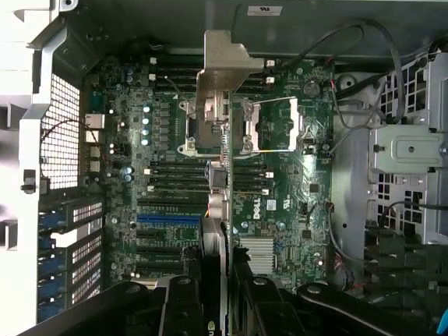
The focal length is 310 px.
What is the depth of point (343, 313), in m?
0.089
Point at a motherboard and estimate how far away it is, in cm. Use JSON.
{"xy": [149, 170], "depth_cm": 37.0}
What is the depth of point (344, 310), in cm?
9.0
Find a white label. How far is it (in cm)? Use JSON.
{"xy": [255, 10], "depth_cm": 28.0}
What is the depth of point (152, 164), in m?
0.376
